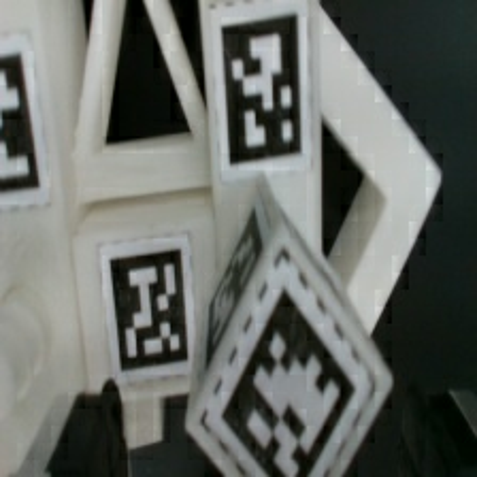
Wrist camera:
Can you tell whether the square tag at (x=145, y=284) is broader than 0.01 m? Answer yes or no. Answer: yes
The square tag at (x=145, y=284) — depth? Answer in metres. Answer: 0.097
Checking: how far is the tagged block at (x=288, y=382) from my camera right now? Answer in metres. Answer: 0.069
